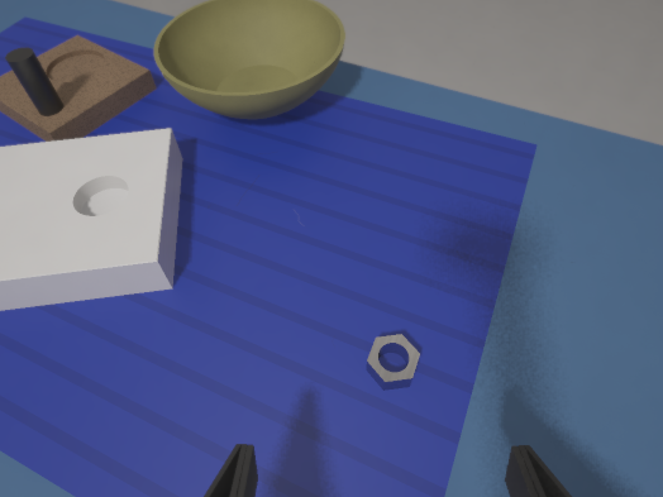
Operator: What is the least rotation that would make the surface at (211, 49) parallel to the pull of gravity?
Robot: Approx. 42°.
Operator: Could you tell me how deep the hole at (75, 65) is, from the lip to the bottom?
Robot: Approx. 4mm.
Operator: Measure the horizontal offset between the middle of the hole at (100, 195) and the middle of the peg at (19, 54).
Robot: Approx. 101mm.
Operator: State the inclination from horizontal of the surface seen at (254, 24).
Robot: Approx. 55°.
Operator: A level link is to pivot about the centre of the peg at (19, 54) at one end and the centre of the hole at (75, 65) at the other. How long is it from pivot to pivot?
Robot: Approx. 47mm.
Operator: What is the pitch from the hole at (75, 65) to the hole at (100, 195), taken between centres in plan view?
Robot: Approx. 142mm.
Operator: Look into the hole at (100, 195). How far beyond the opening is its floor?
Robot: Approx. 9mm.
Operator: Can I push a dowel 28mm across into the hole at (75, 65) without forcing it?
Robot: Yes.
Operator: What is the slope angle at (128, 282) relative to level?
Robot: Approx. 90°.
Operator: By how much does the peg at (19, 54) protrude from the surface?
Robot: Approx. 38mm.
